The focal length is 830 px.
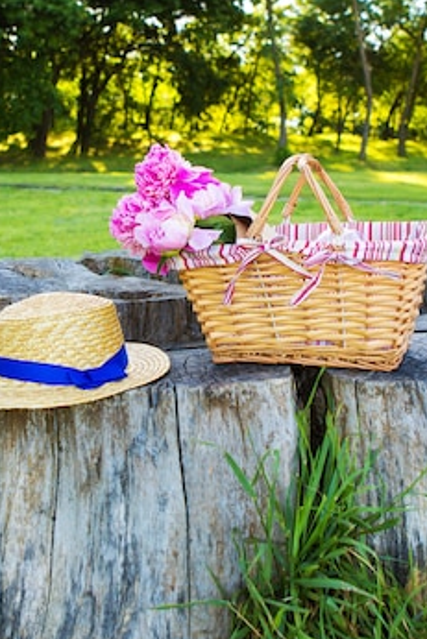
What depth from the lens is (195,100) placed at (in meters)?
29.9

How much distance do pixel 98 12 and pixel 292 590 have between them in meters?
27.0

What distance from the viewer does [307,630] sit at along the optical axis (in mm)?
2099

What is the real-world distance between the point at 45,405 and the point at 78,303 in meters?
0.32

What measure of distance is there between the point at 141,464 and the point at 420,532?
77cm

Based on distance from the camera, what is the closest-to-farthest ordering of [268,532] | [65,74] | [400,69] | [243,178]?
[268,532] < [243,178] < [65,74] < [400,69]

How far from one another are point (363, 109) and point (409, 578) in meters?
40.7

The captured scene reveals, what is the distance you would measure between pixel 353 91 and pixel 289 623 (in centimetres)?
3753

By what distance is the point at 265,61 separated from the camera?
3676cm

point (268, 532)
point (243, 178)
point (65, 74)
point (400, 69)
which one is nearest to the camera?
point (268, 532)

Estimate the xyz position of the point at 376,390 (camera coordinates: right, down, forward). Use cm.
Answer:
(44, 19, 234)

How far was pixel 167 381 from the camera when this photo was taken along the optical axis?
93.9 inches

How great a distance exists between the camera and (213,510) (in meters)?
2.27

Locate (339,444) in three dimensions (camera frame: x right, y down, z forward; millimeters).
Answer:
(343, 337, 2362)

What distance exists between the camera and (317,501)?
7.79 ft

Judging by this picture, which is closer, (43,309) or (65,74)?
(43,309)

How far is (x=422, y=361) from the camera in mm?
2584

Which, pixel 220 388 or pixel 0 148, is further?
pixel 0 148

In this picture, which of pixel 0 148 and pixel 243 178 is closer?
pixel 243 178

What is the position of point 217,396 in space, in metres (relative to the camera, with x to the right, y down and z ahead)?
(0.01, 0.20, 2.29)

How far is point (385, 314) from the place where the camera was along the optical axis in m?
2.27

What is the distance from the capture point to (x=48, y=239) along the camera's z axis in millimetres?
8992

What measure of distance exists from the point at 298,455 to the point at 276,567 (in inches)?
11.8
